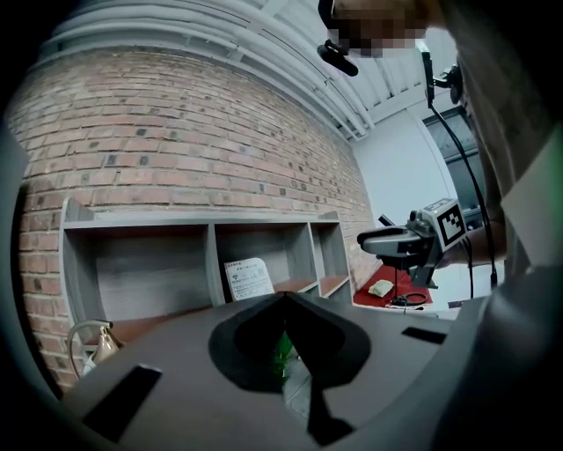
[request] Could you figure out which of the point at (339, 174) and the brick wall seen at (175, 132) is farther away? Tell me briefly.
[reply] The point at (339, 174) is deeper.
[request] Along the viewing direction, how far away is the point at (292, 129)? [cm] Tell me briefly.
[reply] Estimated at 82.2 cm.
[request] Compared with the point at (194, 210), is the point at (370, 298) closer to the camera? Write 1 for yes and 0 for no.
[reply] 0
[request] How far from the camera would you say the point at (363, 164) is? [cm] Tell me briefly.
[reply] That's 179.6 cm.
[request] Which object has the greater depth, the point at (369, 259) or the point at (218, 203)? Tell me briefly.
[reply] The point at (369, 259).
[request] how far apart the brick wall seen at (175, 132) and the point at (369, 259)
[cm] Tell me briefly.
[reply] Close to 176.3 cm.
